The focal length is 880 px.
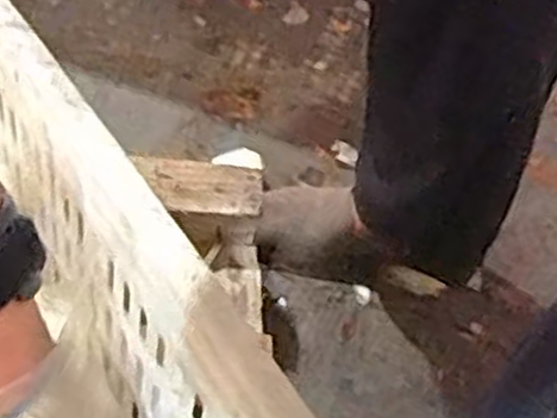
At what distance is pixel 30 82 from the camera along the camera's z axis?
1.351 ft

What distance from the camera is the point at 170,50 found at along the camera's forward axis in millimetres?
1142

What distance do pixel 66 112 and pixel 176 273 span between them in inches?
4.20

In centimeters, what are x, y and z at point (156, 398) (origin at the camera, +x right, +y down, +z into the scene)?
(-5.7, 8.8, 40.0)

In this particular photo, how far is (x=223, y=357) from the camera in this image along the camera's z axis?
12.62 inches

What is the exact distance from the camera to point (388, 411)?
821mm

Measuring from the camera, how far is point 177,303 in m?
0.34

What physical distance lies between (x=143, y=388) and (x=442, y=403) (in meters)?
0.49

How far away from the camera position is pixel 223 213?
0.77 m

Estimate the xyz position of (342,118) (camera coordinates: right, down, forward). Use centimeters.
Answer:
(7.3, -10.7, 111.1)

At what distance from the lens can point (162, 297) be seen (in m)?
0.35

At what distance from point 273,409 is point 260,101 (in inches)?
32.01

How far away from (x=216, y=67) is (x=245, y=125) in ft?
0.37

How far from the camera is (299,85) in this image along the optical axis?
1133 mm

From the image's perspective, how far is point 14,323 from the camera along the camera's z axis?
0.31m

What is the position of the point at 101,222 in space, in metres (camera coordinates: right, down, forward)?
(-0.079, 0.006, 0.383)
